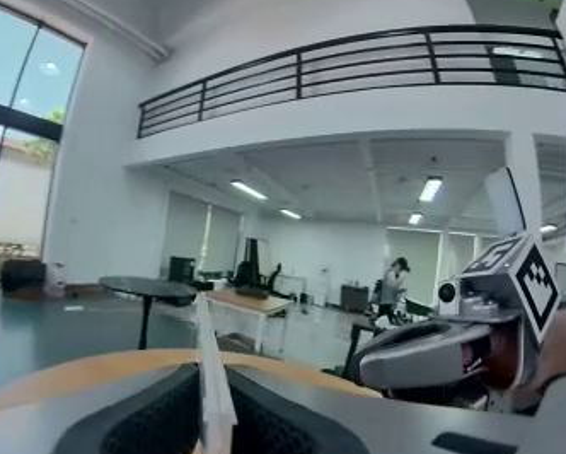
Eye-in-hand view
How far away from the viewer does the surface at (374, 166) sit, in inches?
131.6 inches

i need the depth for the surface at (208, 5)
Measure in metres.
3.348 metres

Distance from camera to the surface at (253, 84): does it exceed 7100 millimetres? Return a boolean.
false

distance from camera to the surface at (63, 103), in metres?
2.593 metres

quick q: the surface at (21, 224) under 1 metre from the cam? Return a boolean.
false

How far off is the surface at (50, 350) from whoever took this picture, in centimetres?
128.0 centimetres

